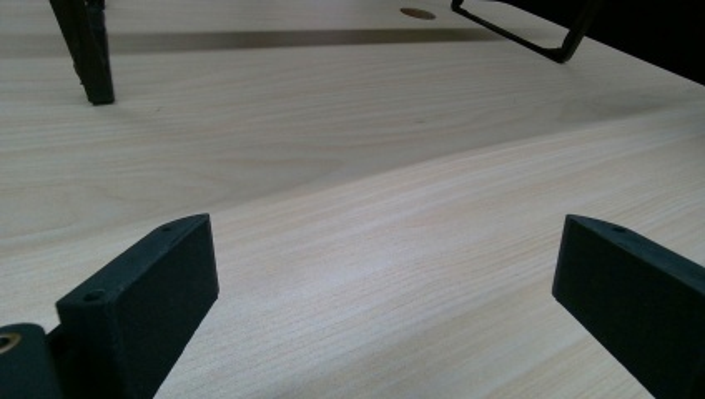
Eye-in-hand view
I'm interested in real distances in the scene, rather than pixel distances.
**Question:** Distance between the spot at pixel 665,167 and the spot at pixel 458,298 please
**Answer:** Roughly 247 mm.

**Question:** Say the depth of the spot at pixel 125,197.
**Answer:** Roughly 174 mm.

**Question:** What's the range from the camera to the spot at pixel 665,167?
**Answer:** Roughly 284 mm.

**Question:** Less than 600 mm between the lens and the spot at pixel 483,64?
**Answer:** Yes.

